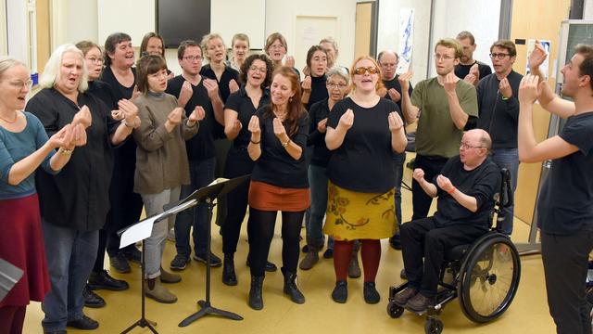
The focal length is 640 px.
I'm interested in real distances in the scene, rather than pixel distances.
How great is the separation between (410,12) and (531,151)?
6.25m

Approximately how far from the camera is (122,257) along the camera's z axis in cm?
424

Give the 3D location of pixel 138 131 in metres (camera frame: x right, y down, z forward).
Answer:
(-0.88, -0.20, 3.54)

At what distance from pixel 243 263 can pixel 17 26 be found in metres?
2.50

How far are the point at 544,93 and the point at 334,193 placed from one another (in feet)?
4.52

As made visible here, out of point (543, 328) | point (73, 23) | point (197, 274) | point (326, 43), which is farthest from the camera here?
point (73, 23)

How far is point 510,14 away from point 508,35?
237mm

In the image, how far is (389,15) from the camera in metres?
9.11

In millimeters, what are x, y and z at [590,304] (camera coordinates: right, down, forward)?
(1387, 649, 3014)

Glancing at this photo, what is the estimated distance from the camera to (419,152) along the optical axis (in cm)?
427

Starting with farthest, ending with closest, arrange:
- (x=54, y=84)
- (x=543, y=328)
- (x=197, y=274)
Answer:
(x=197, y=274), (x=543, y=328), (x=54, y=84)

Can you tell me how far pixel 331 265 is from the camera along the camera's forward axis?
4457 millimetres

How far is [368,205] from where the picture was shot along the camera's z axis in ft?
12.4

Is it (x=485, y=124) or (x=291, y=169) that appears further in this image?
(x=485, y=124)

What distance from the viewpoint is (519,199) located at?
579 centimetres

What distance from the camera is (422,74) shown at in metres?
8.65

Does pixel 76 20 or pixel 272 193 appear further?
pixel 76 20

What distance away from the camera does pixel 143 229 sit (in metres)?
2.85

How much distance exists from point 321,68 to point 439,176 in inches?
53.1

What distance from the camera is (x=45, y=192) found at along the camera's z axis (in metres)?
3.02

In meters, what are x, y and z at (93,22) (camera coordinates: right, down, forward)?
(-2.79, -1.98, 8.78)

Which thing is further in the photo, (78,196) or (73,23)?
(73,23)

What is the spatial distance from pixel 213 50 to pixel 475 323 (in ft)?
8.10
